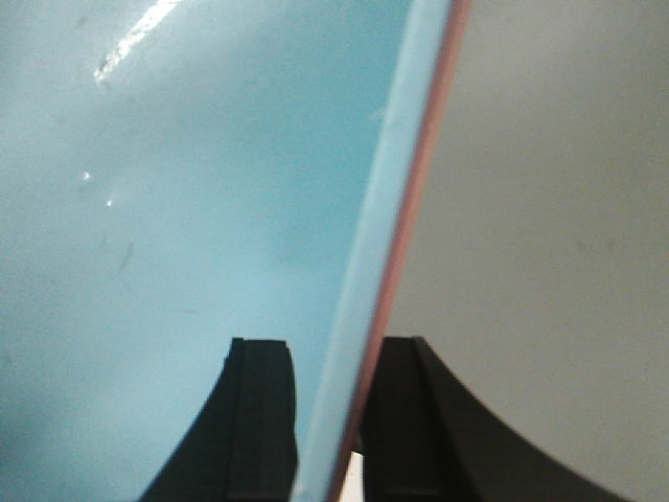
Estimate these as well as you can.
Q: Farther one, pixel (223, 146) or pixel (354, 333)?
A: Pixel (223, 146).
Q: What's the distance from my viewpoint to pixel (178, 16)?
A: 6.8 inches.
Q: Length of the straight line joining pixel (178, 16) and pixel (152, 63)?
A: 0.7 inches.
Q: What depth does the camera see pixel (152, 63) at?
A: 7.0 inches.
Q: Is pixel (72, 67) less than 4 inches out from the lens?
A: No.
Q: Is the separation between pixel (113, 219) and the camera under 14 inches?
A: Yes.
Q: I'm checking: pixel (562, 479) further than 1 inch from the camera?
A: Yes.
